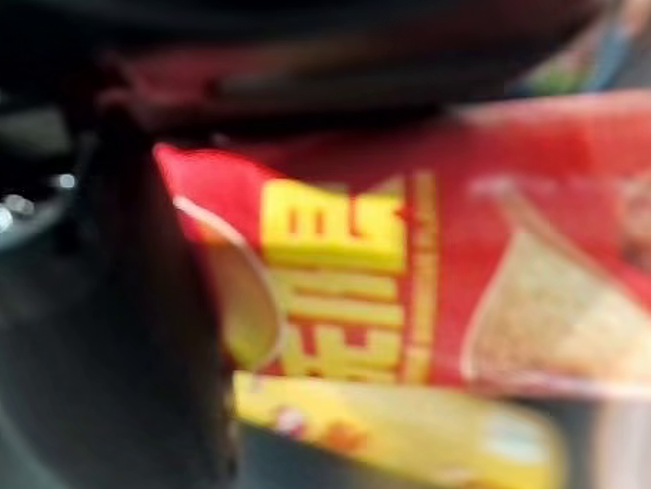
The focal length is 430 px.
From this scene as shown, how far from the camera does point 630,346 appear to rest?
3.61 inches

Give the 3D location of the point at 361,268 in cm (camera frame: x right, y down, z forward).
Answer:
(0.7, 0.4, 8.4)

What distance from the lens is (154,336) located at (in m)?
0.069

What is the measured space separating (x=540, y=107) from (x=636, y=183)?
0.021 m

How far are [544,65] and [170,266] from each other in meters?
0.067

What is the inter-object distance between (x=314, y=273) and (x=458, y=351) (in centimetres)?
3.3

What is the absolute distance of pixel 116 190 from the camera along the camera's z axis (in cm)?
5.8

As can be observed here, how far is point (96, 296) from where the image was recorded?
0.193 ft

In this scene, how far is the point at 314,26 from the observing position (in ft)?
0.167

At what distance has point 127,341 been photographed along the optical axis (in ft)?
0.216

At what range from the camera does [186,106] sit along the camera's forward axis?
0.194 feet

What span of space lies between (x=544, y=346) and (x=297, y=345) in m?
0.049

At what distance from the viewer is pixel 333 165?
0.082m

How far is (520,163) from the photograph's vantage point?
0.082m

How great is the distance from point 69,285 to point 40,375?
0.018m

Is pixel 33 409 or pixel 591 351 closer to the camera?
pixel 33 409

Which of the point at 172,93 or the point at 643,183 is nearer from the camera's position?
the point at 172,93

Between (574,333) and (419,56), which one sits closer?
(419,56)

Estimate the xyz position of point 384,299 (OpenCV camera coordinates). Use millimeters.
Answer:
(11, 11, 87)

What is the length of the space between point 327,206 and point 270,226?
0.011 metres

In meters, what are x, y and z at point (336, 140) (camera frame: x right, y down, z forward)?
(0.002, -0.020, 0.081)
